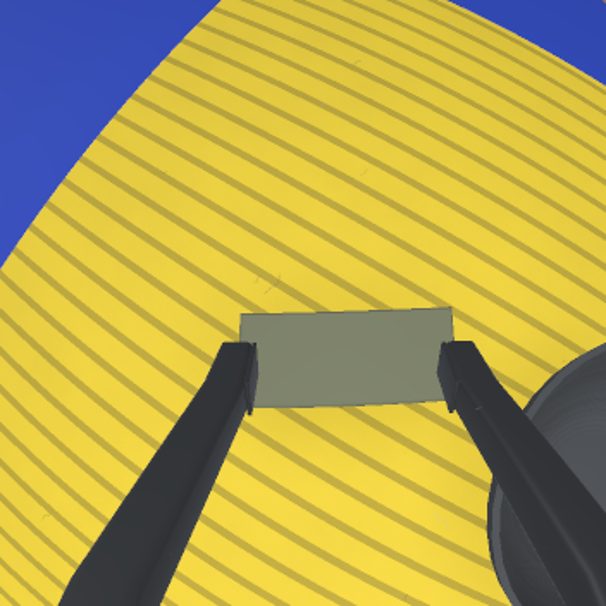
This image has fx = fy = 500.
Q: Need the camera-distance difference: the surface at (147, 57) minus the surface at (240, 455). In m, please.
A: 0.050
Q: Find the depth of the surface at (555, 327). In m, please.
A: 0.222
Q: The block at (348, 357) and the surface at (24, 166): which one is nearer to the camera?
A: block at (348, 357)
